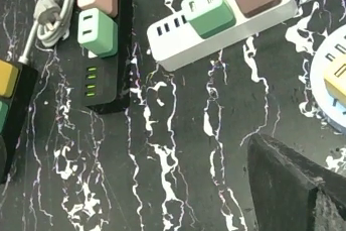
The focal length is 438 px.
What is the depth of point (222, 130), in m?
0.452
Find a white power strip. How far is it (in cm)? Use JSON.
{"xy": [166, 41], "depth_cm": 48.1}
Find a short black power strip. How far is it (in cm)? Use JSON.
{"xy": [106, 87], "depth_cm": 50.0}
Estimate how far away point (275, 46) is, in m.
0.456
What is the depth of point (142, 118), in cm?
50.1
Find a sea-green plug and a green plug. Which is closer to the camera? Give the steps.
Sea-green plug: at (96, 31), depth ≈ 47.3 cm
Green plug: at (210, 11), depth ≈ 41.8 cm
Comparison: 41.8 < 47.3
Closer: green plug
